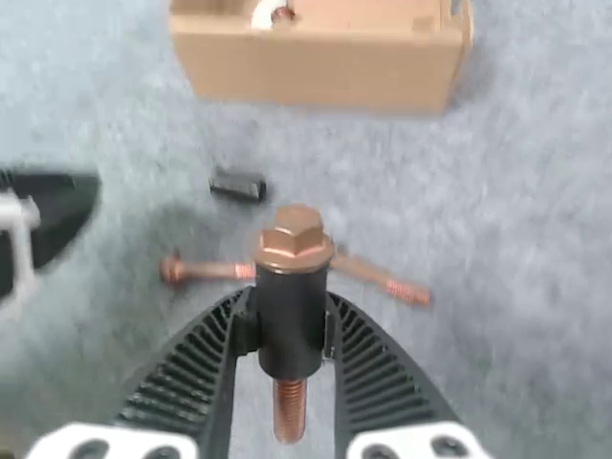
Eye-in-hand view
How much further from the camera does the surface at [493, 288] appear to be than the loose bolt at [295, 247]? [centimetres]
15.9 centimeters
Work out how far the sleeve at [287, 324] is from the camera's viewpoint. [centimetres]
11.2 centimeters
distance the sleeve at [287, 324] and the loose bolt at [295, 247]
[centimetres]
2.4 centimeters
